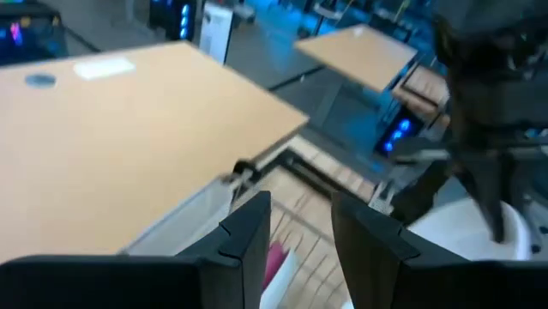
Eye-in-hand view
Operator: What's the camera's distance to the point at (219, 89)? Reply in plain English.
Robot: Depth: 1103 millimeters.
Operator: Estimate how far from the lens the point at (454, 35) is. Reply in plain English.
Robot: It's about 254 millimeters away.
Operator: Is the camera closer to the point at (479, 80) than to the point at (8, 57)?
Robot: Yes.
